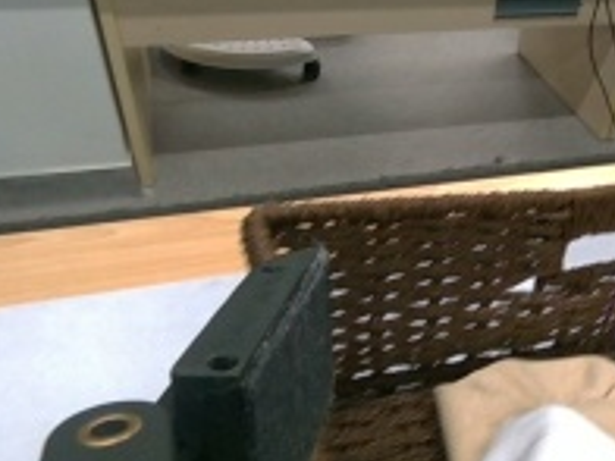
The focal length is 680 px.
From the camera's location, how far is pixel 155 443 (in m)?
0.067

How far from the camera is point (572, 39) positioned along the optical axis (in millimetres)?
1808

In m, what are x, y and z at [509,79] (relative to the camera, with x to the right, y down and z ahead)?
(0.617, -0.461, 2.020)

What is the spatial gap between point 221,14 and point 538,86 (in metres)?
1.016

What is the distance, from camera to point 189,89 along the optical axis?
2.000 meters

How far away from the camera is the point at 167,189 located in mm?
1622

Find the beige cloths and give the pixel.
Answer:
(534,399)

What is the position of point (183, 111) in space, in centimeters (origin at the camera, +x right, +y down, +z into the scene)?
(-31.1, -31.1, 190.5)

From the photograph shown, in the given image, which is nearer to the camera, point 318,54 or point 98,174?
point 98,174

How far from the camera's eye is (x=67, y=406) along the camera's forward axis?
36.9cm

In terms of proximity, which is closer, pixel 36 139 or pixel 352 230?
pixel 352 230

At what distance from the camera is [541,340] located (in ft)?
1.148

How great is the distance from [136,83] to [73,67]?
0.164m

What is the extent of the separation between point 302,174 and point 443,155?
14.04 inches

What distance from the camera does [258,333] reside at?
78 millimetres

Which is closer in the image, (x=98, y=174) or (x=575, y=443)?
(x=575, y=443)

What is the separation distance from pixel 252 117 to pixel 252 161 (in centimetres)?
21.0

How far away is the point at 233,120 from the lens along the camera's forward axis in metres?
1.860
